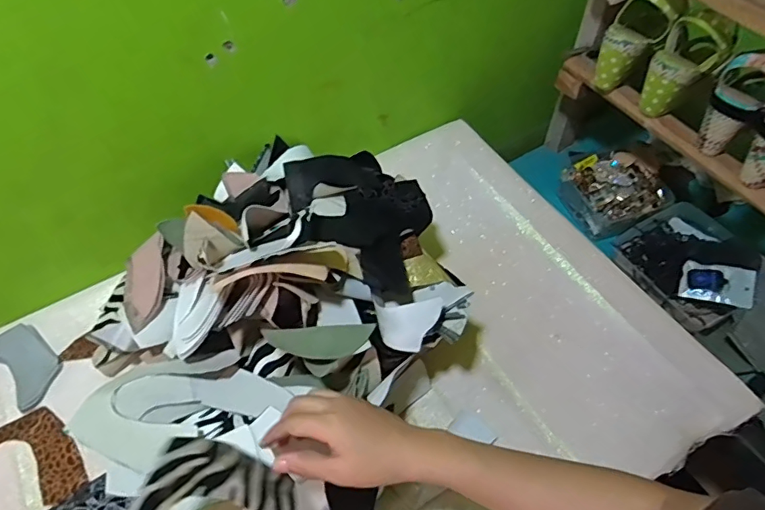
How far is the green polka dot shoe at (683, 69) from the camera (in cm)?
72.0
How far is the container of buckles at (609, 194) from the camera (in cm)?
95.5
